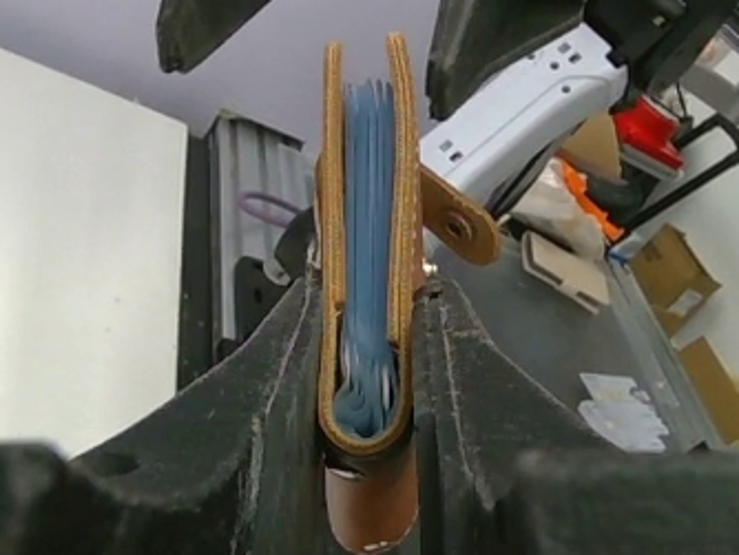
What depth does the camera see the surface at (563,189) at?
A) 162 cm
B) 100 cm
B

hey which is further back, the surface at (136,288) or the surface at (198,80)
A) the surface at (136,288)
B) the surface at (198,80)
B

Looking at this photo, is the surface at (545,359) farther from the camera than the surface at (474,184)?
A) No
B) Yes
B

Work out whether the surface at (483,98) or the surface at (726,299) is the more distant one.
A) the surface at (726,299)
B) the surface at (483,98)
A

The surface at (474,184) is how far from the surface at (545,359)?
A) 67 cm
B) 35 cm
B

